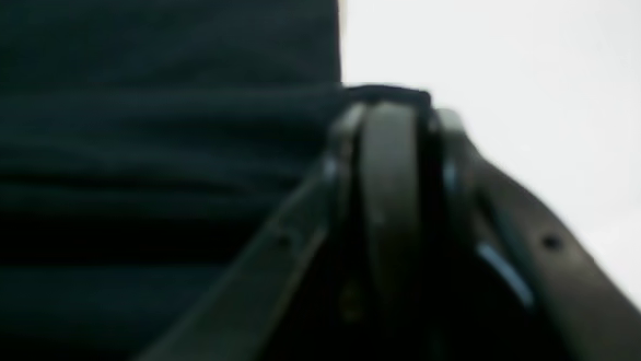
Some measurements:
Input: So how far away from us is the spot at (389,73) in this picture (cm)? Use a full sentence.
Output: Measured from the camera, the spot at (389,73) is 21.5 centimeters away.
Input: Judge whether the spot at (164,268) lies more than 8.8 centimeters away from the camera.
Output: yes
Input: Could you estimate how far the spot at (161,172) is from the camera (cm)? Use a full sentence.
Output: From the viewpoint of this photo, the spot at (161,172) is 18.2 centimeters away.
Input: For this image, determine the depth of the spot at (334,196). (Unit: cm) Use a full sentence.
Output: Measured from the camera, the spot at (334,196) is 9.7 centimeters away.
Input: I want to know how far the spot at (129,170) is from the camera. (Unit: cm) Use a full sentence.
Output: From the viewpoint of this photo, the spot at (129,170) is 18.2 centimeters away.
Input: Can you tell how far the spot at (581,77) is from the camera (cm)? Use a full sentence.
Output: The image puts the spot at (581,77) at a depth of 20.7 centimeters.
